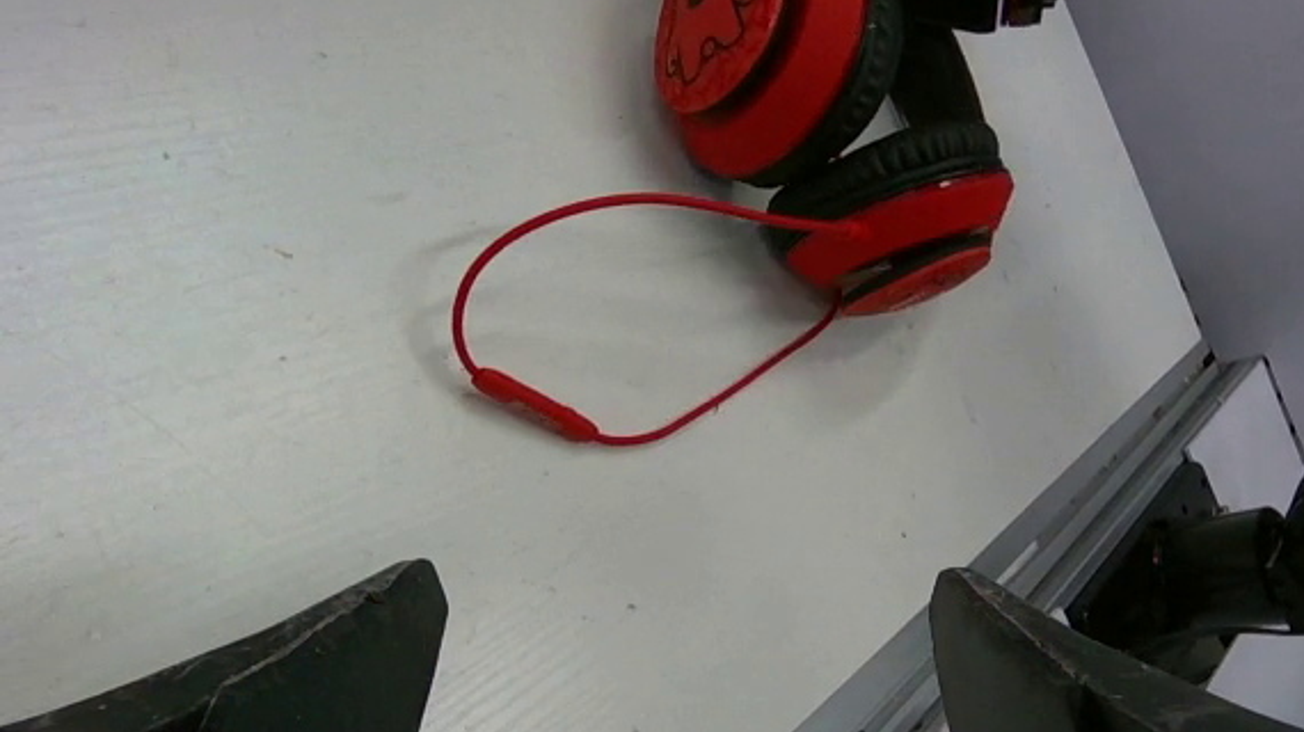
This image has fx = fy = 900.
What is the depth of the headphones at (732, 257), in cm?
29.6
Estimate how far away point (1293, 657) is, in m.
0.62
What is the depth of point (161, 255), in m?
0.21
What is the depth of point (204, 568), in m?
0.21
